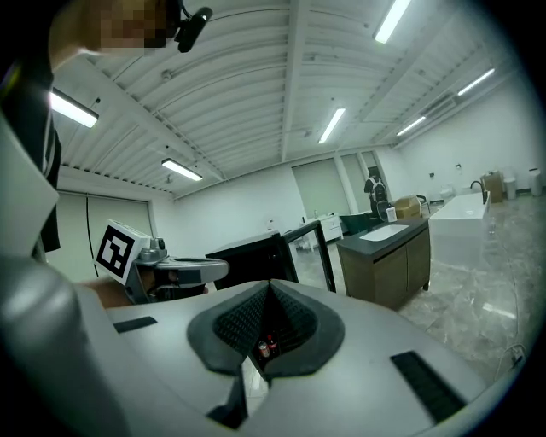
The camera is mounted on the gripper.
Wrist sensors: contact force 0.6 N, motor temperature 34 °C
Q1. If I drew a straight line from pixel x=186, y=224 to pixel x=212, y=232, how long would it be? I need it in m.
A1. About 1.00 m.

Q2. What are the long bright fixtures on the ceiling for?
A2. Lighting the room

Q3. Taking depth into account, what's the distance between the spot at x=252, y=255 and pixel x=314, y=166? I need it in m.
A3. About 4.10 m.

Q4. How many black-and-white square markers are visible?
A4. There is one black-and-white square marker.

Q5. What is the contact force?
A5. 0.6 N

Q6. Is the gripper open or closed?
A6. Mostly closed

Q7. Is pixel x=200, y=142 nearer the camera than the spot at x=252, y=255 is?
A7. No.

